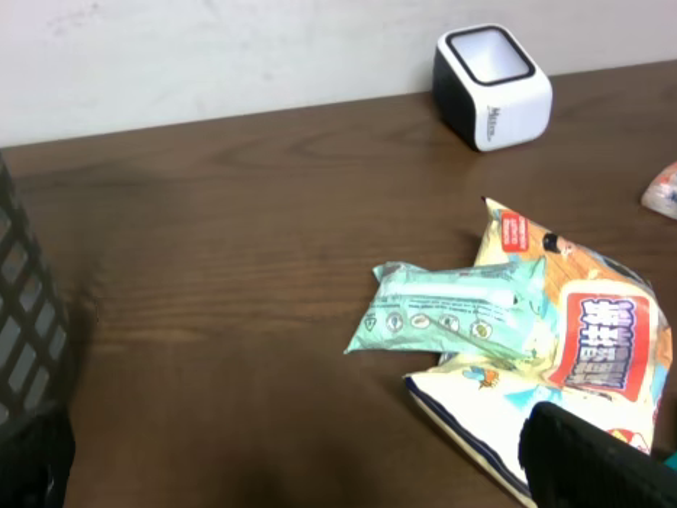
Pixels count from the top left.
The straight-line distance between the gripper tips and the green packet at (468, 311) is 9 in.
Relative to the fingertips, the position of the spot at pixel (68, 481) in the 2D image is lower.
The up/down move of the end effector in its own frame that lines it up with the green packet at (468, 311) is 3 in down.
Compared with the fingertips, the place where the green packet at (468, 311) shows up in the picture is higher.
